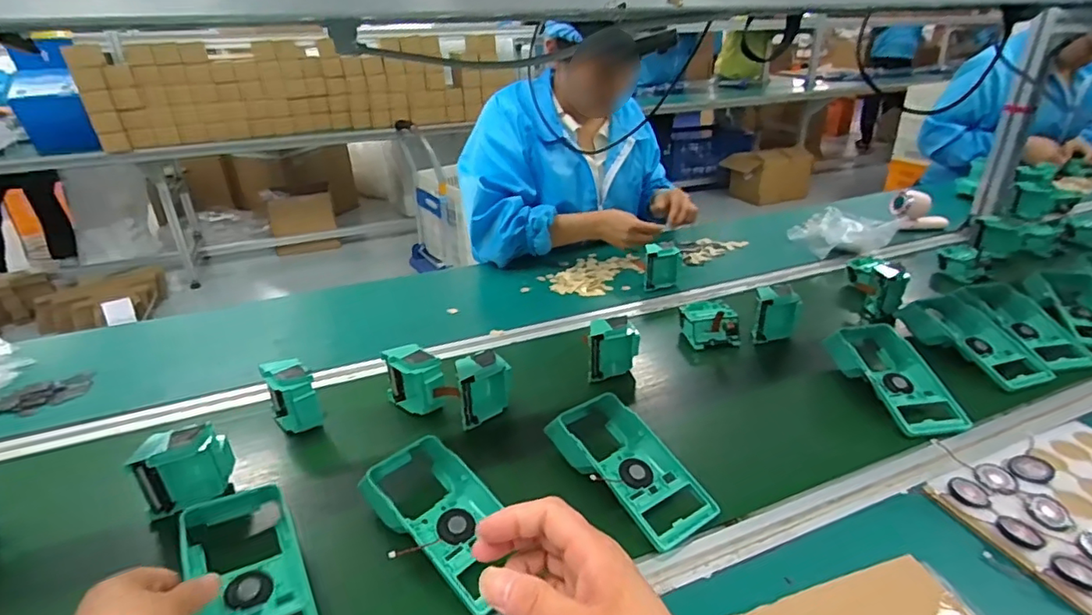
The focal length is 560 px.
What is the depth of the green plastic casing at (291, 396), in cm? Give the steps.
Opposite edges: (282, 360), (304, 432)
Actual span: about 8.9 cm
Span in pixels = sqrt((304 - 282)^2 + (432 - 360)^2) = 75 px
Distance = focal length * actual span / span in pixels = 560 * 8.9 / 75 = 66.5 cm
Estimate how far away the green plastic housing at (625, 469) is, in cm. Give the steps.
Opposite edges: (571, 407), (696, 532)
Actual span: about 18.1 cm
Span in pixels = sqrt((696 - 571)^2 + (532 - 407)^2) = 177 px
Distance = focal length * actual span / span in pixels = 560 * 18.1 / 177 = 57.3 cm
